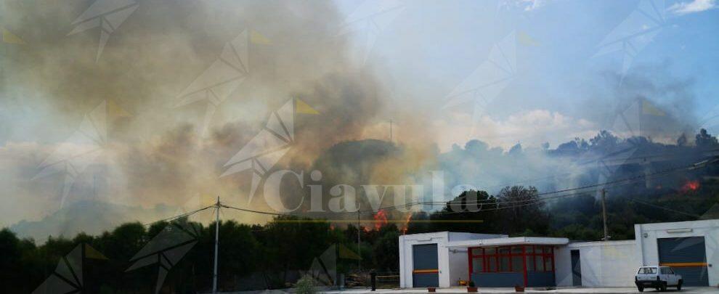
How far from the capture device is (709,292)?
84.5 ft

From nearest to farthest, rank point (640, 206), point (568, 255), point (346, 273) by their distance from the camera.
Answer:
point (568, 255) < point (346, 273) < point (640, 206)

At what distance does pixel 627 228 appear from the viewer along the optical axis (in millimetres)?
65938

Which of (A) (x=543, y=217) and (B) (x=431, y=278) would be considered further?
(A) (x=543, y=217)

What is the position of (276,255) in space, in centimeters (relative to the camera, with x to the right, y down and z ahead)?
(-733, 960, 5359)

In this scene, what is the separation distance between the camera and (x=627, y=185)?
250 feet

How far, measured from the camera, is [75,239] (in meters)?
40.4

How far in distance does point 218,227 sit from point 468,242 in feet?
58.1

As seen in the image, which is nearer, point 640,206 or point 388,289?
point 388,289

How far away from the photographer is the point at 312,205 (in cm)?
5953

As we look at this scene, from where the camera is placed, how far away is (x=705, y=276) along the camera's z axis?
1222 inches

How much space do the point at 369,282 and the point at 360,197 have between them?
13.8 m

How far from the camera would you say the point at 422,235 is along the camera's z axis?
1681 inches

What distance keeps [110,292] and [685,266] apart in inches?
1363

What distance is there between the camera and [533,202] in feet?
239

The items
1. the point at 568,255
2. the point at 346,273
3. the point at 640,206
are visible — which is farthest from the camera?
the point at 640,206

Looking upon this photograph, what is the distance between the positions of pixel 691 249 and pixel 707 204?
39618 mm

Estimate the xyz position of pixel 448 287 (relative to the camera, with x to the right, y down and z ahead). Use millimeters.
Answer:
(5836, 9242, 39906)

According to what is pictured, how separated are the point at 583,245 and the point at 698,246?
6944 millimetres

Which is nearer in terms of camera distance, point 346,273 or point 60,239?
point 60,239

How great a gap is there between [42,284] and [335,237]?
28.7 meters

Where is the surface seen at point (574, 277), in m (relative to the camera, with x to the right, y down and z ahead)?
(13.20, 8.01, 37.28)

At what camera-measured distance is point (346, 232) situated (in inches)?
2950
